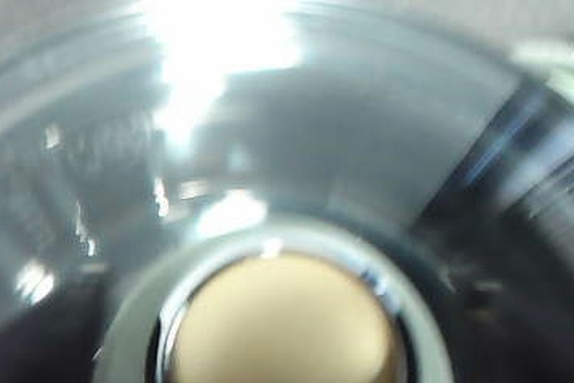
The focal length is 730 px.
Getting the TCP in line with the knob at (x=279, y=372) takes 0.0 cm to the left and 0.9 cm down.
The camera sees the knob at (x=279, y=372) at a depth of 12.5 cm.
